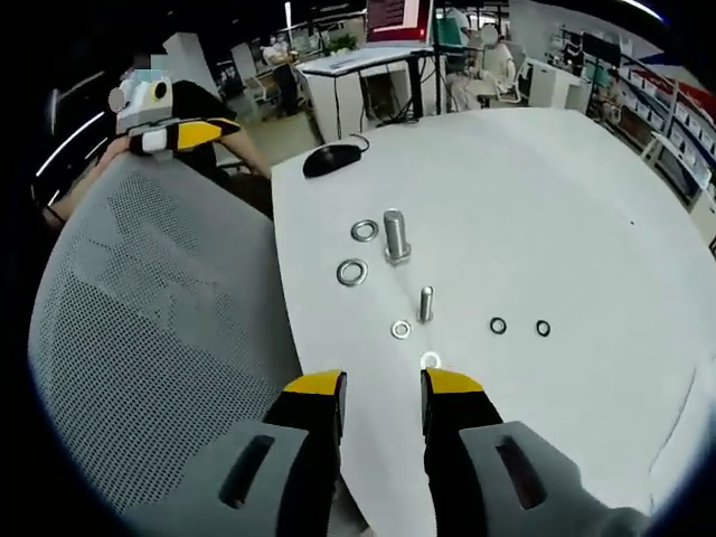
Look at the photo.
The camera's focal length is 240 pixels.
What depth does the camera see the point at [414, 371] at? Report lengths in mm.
About 200 millimeters
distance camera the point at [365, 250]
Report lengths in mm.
About 287 millimeters
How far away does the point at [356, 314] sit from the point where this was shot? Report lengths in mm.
About 242 millimeters
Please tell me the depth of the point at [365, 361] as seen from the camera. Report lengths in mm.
About 213 millimeters
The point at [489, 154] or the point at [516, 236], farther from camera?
The point at [489, 154]
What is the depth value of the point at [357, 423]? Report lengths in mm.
About 180 millimeters
